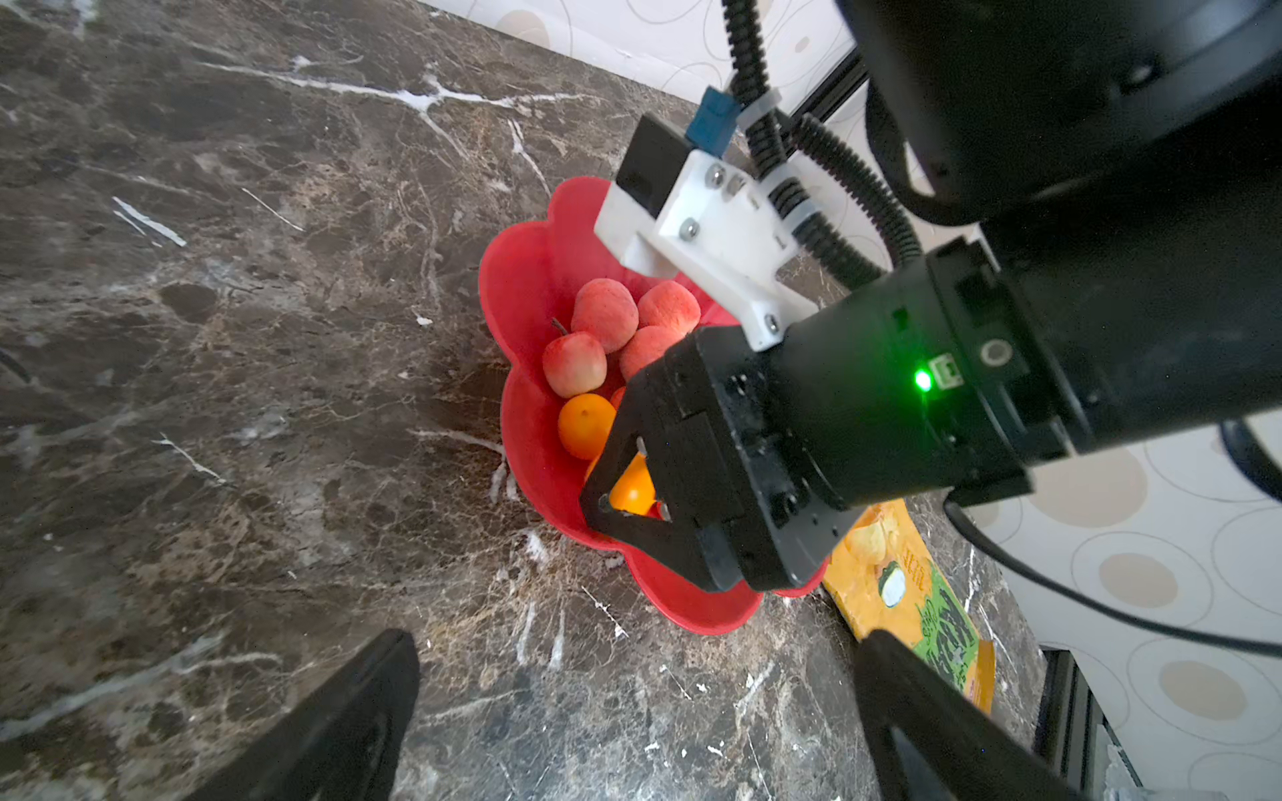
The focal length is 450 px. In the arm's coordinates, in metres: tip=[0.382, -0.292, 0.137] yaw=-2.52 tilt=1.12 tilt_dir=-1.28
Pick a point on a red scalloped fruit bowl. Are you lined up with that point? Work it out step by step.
Red scalloped fruit bowl: at (541, 259)
Where the gripper would land, going straight down: (464, 672)
Error right in the image ≈ -0.007 m (as if seen from straight overhead; perspective puts the point's pixel right of the landing spot)
Error up in the image ≈ 0.179 m
Image right, in the arm's axes = (cos(yaw), sin(yaw)) = (cos(-2.52), sin(-2.52)) = (-0.813, -0.582)
Image up, in the arm's axes = (-sin(yaw), cos(yaw)) = (0.582, -0.813)
Move = error right × image right + error up × image up = -0.007 × (-0.813, -0.582) + 0.179 × (0.582, -0.813) = (0.110, -0.141) m
Goal = tip + move = (0.382, -0.292) + (0.110, -0.141) = (0.492, -0.433) m
Distance to move = √(0.110² + (-0.141)²) = 0.179 m
Lined up (within 0.02 m)? 0.179 ≥ 0.02, so no
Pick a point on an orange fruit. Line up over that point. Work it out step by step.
Orange fruit: at (585, 418)
Where the gripper would land, going straight down: (464, 672)
Error right in the image ≈ 0.031 m
Error up in the image ≈ 0.106 m
Image right, in the arm's axes = (cos(yaw), sin(yaw)) = (cos(-2.52), sin(-2.52)) = (-0.813, -0.582)
Image up, in the arm's axes = (-sin(yaw), cos(yaw)) = (0.582, -0.813)
Move = error right × image right + error up × image up = 0.031 × (-0.813, -0.582) + 0.106 × (0.582, -0.813) = (0.036, -0.104) m
Goal = tip + move = (0.382, -0.292) + (0.036, -0.104) = (0.418, -0.396) m
Distance to move = √(0.036² + (-0.104)²) = 0.110 m
Already lined up (within 0.02 m)? 0.110 ≥ 0.02, so no
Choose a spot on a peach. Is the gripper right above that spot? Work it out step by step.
Peach: at (603, 302)
Where the gripper would land, going straight down: (464, 672)
Error right in the image ≈ 0.032 m
Error up in the image ≈ 0.170 m
Image right, in the arm's axes = (cos(yaw), sin(yaw)) = (cos(-2.52), sin(-2.52)) = (-0.813, -0.582)
Image up, in the arm's axes = (-sin(yaw), cos(yaw)) = (0.582, -0.813)
Move = error right × image right + error up × image up = 0.032 × (-0.813, -0.582) + 0.170 × (0.582, -0.813) = (0.073, -0.157) m
Goal = tip + move = (0.382, -0.292) + (0.073, -0.157) = (0.455, -0.449) m
Distance to move = √(0.073² + (-0.157)²) = 0.173 m
Lined up (within 0.02 m)? 0.173 ≥ 0.02, so no
